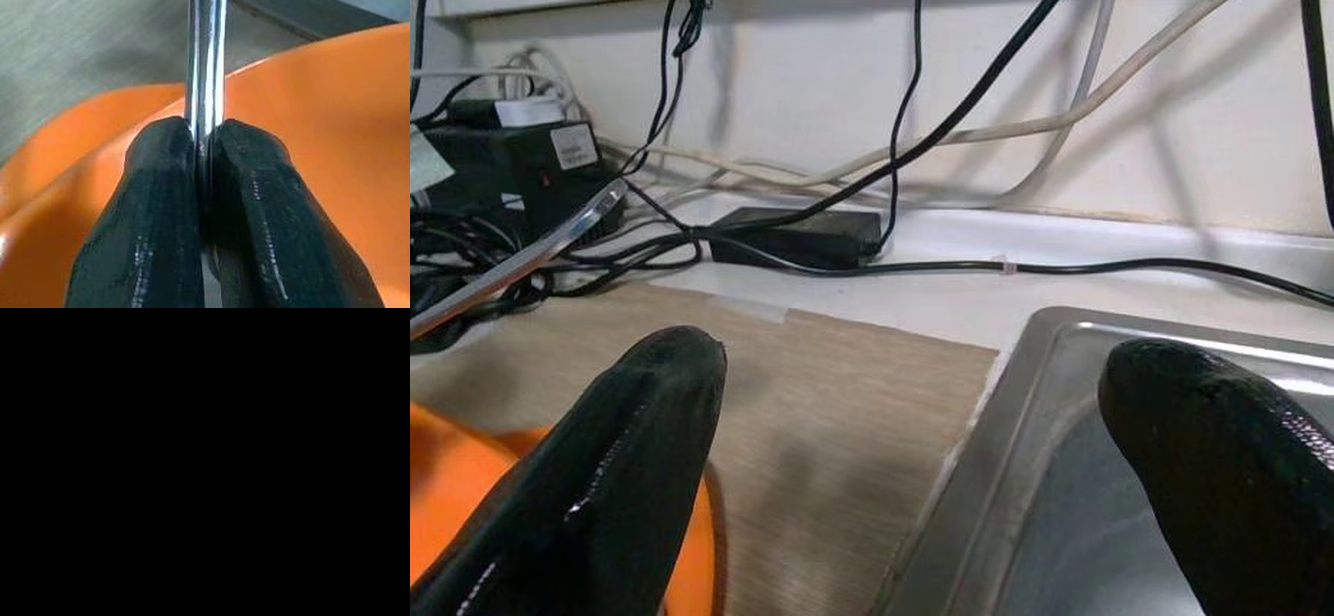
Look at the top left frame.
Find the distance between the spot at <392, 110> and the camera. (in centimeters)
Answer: Its depth is about 15.4 cm.
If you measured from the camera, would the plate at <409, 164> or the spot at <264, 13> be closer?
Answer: Should be the plate at <409, 164>.
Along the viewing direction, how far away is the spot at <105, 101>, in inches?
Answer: Its depth is about 8.7 in.
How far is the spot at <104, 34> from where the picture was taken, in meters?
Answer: The camera is 0.274 m from the spot at <104, 34>.
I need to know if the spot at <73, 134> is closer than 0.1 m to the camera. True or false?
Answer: False.
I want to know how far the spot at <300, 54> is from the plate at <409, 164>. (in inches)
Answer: About 1.8 in apart.
